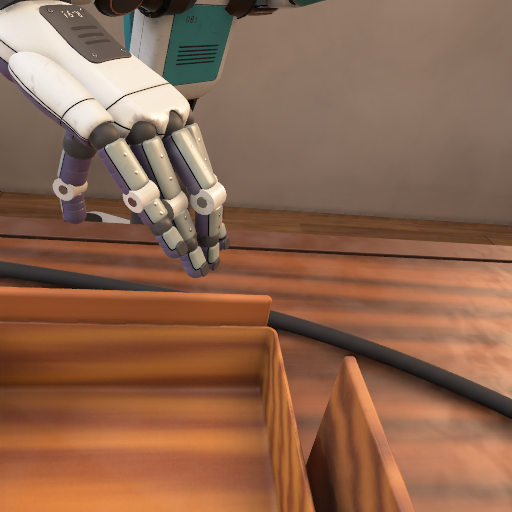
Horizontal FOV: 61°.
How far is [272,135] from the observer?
198.6cm

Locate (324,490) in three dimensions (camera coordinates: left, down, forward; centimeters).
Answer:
(-4.1, 14.1, 26.2)

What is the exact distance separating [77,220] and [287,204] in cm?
191.3

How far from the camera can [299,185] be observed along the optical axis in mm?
2145

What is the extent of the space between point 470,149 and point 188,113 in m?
2.21

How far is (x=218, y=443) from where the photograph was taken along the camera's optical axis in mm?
318

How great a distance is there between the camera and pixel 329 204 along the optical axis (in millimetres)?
2225

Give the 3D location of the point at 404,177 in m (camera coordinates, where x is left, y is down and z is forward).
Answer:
(-0.741, -0.392, 2.185)

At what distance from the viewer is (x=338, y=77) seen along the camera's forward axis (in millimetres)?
1873

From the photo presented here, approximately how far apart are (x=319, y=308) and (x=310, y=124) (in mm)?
1649

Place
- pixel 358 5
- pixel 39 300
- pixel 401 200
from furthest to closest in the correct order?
pixel 401 200, pixel 358 5, pixel 39 300

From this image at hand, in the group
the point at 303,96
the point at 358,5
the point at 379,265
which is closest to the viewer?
the point at 379,265

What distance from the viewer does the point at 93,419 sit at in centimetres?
32.1

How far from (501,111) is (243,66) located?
1226 mm

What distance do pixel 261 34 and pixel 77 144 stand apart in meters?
1.68

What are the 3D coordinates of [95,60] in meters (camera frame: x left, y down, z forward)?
(0.083, -0.101, 0.226)

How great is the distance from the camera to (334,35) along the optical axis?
5.830 feet

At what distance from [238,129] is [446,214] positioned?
1213 mm

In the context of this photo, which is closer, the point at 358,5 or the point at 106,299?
the point at 106,299

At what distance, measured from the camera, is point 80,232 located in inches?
20.48

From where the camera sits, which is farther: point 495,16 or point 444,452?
point 495,16

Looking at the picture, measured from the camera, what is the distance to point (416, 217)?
2.33m

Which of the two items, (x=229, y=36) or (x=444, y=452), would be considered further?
(x=229, y=36)
